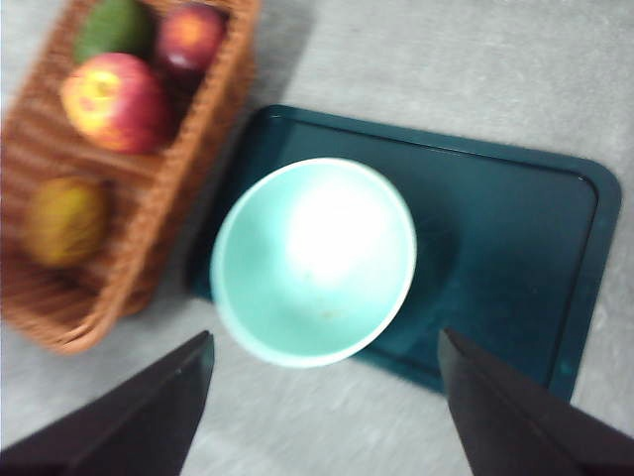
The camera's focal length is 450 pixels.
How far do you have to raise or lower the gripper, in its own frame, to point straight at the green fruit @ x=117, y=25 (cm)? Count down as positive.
-9.9
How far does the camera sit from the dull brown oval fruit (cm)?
32.4
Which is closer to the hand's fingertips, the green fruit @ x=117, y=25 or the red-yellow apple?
red-yellow apple
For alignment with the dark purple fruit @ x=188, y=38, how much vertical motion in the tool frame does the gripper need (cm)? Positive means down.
-8.8
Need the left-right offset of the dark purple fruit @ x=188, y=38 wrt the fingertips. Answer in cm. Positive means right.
-9.8
